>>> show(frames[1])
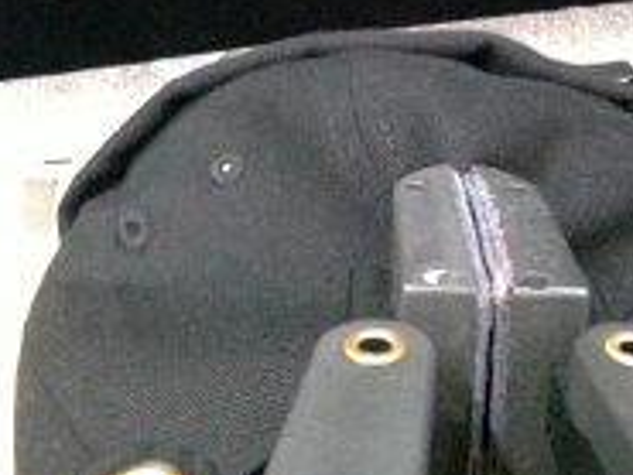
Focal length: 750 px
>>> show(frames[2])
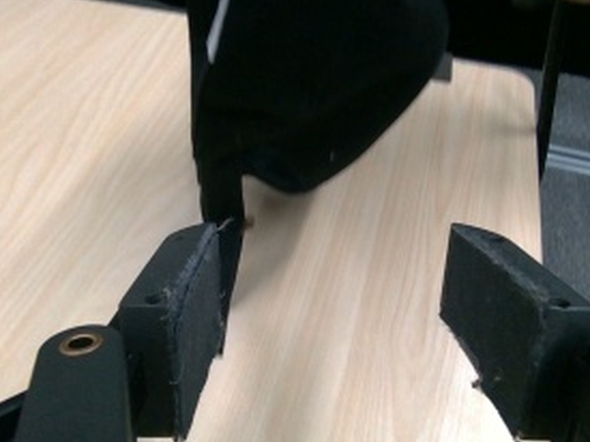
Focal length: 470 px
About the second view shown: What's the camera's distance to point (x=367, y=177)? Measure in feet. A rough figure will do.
1
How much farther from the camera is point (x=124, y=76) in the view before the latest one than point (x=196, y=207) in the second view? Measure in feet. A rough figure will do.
3
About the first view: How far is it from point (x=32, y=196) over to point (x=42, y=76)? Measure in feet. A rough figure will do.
3
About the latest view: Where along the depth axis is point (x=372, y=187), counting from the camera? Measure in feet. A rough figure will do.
1
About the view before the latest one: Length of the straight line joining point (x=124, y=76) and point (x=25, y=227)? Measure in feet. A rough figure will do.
3
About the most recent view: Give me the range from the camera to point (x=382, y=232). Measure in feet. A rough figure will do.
1
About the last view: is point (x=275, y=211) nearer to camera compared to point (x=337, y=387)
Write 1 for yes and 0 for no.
0
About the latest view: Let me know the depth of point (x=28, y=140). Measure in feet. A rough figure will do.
1
